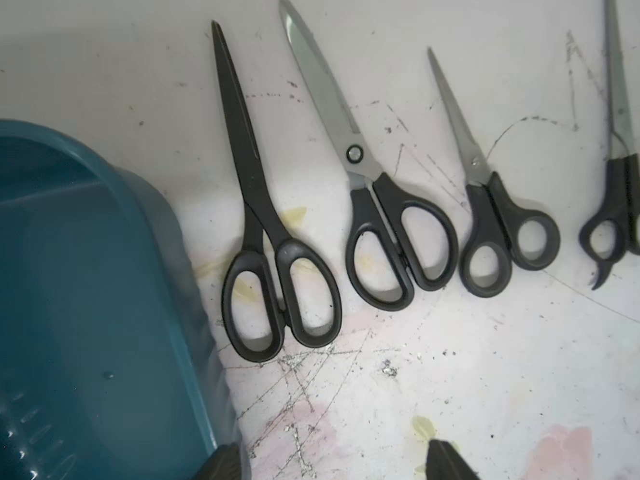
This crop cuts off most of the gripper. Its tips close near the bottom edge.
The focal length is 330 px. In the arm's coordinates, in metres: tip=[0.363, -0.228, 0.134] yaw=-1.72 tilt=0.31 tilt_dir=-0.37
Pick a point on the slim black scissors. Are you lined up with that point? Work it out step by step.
Slim black scissors: pixel (292, 250)
Spot straight below the gripper: (323, 337)
Error right in the picture ≈ -0.017 m
Error up in the picture ≈ 0.050 m
Picture right, in the arm's axes = (cos(yaw), sin(yaw)) = (cos(-1.72), sin(-1.72)) = (-0.149, -0.989)
Picture up, in the arm's axes = (-sin(yaw), cos(yaw)) = (0.989, -0.149)
Move = error right × picture right + error up × picture up = -0.017 × (-0.149, -0.989) + 0.050 × (0.989, -0.149) = (0.052, 0.009) m
Target = tip + move = (0.363, -0.228) + (0.052, 0.009) = (0.415, -0.219) m
Length of the move = √(0.052² + 0.009²) = 0.053 m
Lined up (within 0.02 m)? 0.053 ≥ 0.02, so no
